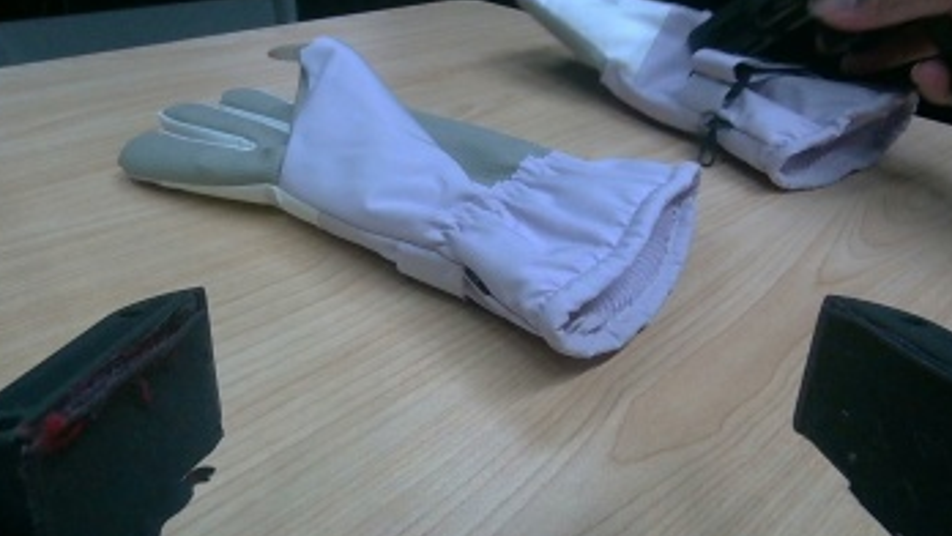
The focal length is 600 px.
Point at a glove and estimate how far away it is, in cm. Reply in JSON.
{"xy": [802, 124], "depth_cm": 28.8}
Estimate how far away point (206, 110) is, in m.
0.28
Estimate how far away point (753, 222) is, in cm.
26.2
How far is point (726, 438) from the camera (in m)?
0.16
